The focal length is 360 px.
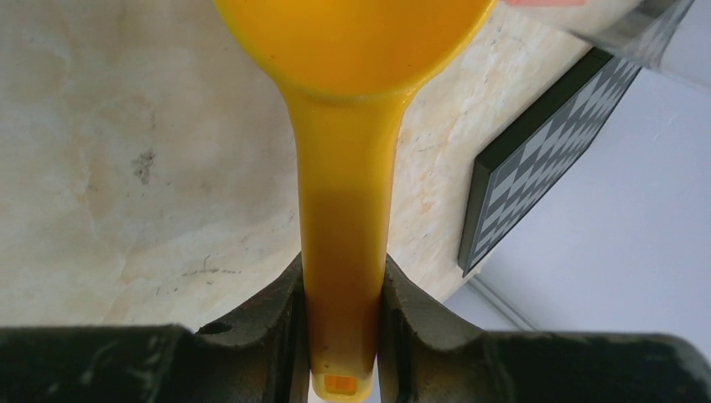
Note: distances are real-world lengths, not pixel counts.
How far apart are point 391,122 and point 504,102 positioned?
0.229 meters

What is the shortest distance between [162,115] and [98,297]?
0.239 ft

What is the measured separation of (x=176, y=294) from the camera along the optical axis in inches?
6.07

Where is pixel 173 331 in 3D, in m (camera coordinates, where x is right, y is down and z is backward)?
(-0.017, 0.012, -0.034)

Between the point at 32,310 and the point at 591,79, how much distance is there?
0.398 metres

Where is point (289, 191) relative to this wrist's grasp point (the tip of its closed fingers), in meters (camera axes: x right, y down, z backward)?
(-0.026, -0.026, -0.013)

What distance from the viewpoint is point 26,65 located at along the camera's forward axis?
0.074m

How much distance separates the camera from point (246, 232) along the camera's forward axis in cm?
15.9

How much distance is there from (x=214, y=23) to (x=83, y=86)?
3.5 centimetres

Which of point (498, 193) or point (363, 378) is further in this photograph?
point (498, 193)

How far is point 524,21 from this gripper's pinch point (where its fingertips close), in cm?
17.4

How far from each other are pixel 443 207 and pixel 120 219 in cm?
27.0

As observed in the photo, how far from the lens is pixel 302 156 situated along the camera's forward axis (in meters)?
0.078

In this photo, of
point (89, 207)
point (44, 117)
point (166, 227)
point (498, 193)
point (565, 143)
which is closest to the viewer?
point (44, 117)

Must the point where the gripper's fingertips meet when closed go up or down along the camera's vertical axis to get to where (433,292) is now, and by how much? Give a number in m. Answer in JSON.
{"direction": "down", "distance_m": 0.124}

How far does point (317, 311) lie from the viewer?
100 mm

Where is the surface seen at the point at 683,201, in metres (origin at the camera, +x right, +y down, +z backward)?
(0.493, -0.003, -0.539)

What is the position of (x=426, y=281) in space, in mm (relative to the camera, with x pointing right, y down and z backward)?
(97, 106, -498)

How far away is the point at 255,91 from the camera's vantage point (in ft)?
0.382

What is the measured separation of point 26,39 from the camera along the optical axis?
0.072 m

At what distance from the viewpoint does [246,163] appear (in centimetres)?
13.4

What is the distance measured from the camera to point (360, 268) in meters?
0.093

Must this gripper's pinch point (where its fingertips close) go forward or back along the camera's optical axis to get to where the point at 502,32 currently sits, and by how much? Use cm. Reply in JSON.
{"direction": "forward", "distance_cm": 5.2}

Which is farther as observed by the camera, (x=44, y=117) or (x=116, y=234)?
(x=116, y=234)

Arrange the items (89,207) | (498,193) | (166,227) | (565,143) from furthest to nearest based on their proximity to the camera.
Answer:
1. (565,143)
2. (498,193)
3. (166,227)
4. (89,207)

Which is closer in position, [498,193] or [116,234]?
[116,234]

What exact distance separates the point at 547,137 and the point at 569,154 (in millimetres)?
193
